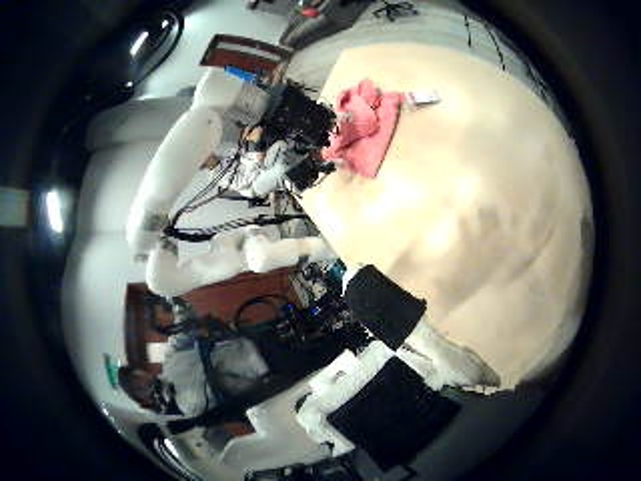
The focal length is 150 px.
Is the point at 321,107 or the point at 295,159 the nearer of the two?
the point at 321,107

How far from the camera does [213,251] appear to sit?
0.371m

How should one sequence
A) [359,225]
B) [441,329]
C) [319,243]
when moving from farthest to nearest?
1. [319,243]
2. [359,225]
3. [441,329]

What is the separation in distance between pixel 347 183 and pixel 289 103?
0.972ft

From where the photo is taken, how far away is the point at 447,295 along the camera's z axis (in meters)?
0.242

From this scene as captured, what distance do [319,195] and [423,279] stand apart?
44.3 centimetres

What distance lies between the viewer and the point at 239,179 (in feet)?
4.542

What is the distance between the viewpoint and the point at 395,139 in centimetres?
31.4

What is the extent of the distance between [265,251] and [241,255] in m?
0.074

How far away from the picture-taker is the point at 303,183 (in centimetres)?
33.6

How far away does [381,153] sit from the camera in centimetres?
33.4

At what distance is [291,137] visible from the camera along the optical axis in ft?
0.886

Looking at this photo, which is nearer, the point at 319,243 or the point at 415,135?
the point at 415,135

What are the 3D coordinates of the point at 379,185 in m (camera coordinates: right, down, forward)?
(0.168, -0.135, 0.369)

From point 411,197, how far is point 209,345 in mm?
961

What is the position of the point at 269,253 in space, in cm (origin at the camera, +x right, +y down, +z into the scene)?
(-13.5, 4.9, 42.5)

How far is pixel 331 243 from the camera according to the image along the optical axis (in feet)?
1.737

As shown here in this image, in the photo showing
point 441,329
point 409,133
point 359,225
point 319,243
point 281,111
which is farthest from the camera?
point 319,243

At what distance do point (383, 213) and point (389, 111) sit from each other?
26.9 cm

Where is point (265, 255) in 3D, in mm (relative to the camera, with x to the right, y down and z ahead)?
(-143, 54, 414)

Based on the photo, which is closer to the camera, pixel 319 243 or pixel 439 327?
pixel 439 327

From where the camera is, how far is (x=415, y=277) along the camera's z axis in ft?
0.998

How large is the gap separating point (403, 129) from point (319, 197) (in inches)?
14.36
